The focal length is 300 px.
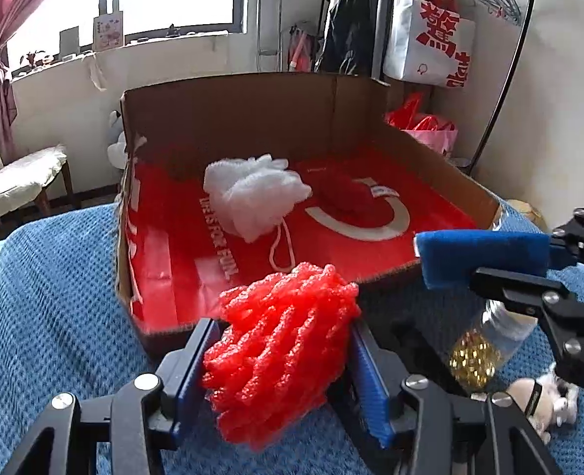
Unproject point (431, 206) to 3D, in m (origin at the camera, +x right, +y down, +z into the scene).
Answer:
(0.179, -0.040, 0.357)

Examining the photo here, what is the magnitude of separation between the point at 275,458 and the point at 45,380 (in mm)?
177

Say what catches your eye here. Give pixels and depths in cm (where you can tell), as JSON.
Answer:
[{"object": "cardboard box", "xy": [260, 113], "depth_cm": 37.4}, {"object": "red mesh puff", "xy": [280, 350]}]

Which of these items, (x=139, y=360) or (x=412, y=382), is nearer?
(x=412, y=382)

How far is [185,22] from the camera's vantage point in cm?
138.0

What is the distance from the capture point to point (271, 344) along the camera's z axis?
3.70 inches

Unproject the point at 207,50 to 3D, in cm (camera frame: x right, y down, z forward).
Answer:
(-47.3, -108.0, 145.1)

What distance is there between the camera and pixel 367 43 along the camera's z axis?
2.965ft

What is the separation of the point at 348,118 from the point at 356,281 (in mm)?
306

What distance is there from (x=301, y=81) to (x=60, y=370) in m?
0.414

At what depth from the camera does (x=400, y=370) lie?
0.083m

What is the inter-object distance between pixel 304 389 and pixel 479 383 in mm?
177

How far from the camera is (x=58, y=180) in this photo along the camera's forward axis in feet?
4.855

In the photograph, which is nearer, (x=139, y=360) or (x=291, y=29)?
(x=139, y=360)

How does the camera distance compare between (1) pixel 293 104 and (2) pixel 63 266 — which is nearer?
(2) pixel 63 266

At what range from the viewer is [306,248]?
0.292m

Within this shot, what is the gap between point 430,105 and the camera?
1155mm

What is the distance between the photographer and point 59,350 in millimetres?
173
